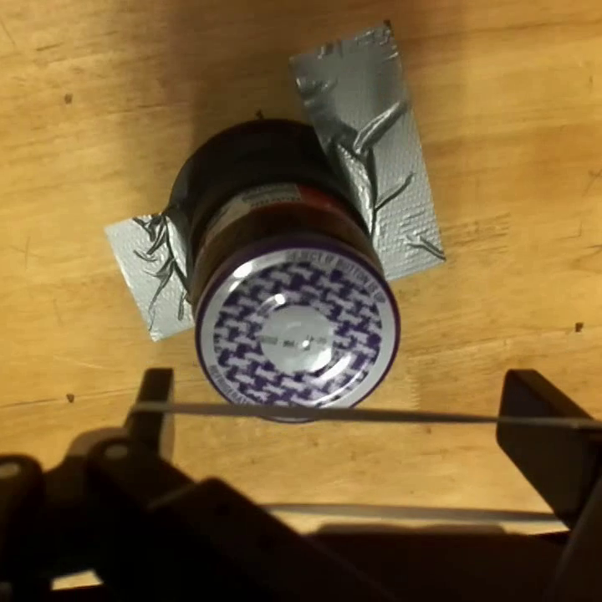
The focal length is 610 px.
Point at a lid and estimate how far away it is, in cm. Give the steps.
Pixel: (297, 324)
Endpoints: (196, 318), (398, 324)
Size in the image = √((398 − 196)² + (324 − 318)²) = 202 px
Real size ≈ 6.2 cm
Distance = focal length × real size / size in the image = 610 × 6.2 / 202 = 18.7 cm
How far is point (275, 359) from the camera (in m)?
0.19
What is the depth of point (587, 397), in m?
0.36
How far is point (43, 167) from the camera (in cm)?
30.3
